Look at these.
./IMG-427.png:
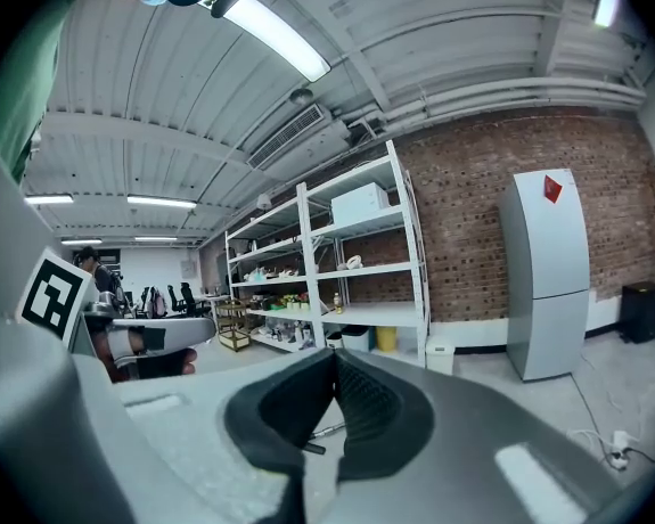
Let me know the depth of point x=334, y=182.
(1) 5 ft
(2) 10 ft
1
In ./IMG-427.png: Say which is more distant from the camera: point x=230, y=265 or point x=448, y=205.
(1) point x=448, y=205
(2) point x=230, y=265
2
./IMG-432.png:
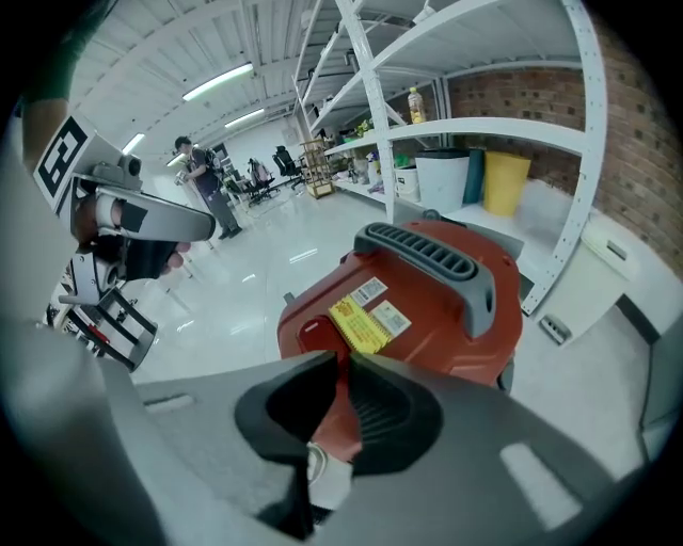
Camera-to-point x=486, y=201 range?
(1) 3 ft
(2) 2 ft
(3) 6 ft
2
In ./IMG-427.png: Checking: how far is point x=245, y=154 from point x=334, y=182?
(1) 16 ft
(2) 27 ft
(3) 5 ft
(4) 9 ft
3
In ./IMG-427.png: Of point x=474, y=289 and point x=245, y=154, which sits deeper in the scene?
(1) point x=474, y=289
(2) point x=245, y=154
2
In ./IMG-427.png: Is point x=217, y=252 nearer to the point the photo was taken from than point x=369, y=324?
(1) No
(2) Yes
1
